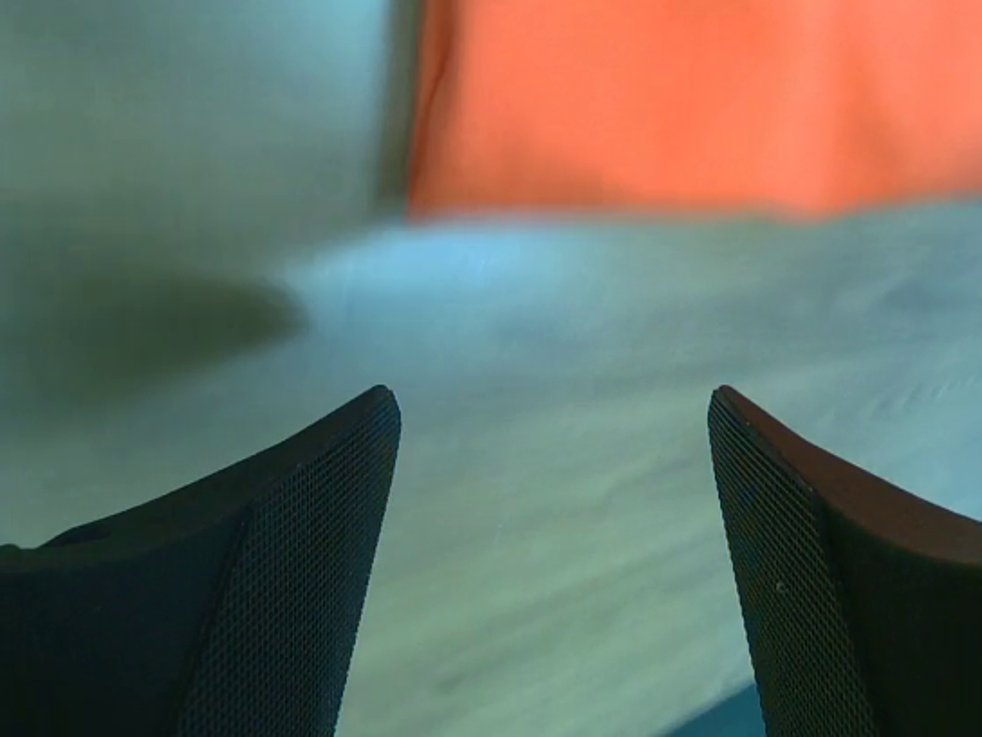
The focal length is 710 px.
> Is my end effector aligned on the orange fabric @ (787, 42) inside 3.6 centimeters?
No
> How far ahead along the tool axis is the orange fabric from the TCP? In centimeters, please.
11.4
